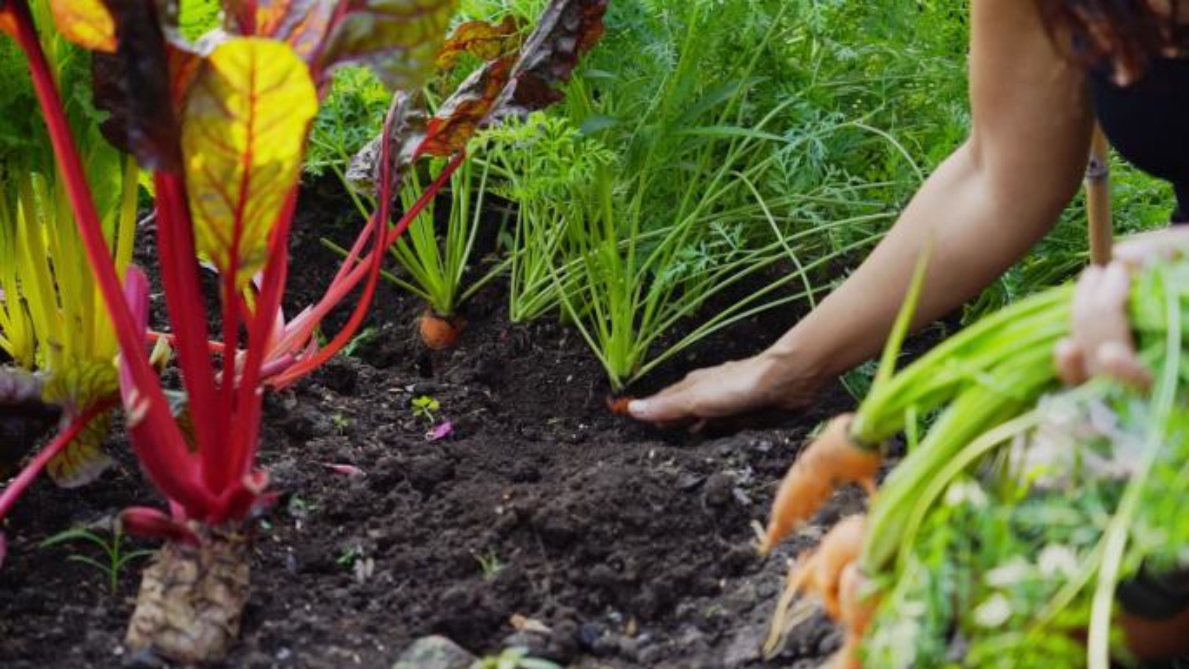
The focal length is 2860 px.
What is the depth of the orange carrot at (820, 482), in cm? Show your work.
Edge pixels: (769, 519), (881, 454)
Actual size ≈ 6.7 cm
Size in pixels = √((881 - 769)² + (519 - 454)²) = 129 px
Distance = focal length × actual size / size in pixels = 2860 × 6.7 / 129 = 148.5 cm
